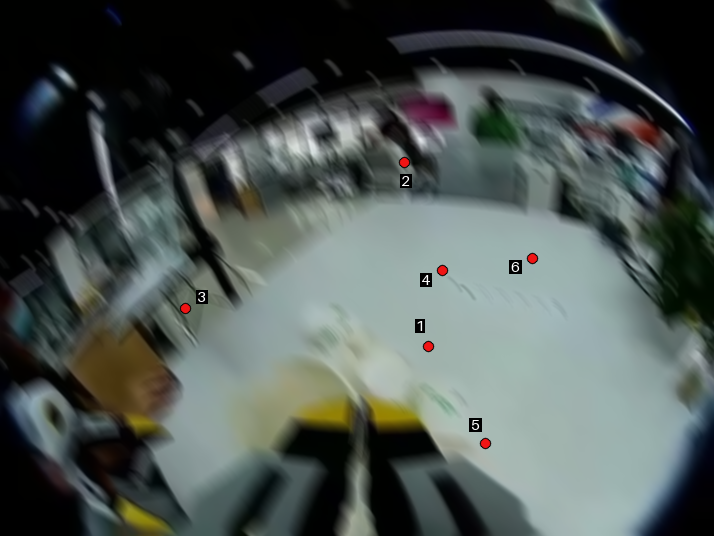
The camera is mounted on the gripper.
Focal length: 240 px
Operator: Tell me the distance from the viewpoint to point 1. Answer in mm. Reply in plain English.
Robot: Looks like 342 millimeters.
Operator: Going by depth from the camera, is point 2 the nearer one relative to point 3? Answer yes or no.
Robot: yes
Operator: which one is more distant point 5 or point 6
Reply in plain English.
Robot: Point 6 is deeper.
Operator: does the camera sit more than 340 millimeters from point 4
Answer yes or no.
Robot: yes
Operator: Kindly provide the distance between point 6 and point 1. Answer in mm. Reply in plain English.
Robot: approx 393 millimeters
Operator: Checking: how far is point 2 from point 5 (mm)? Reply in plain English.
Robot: approx 1933 millimeters
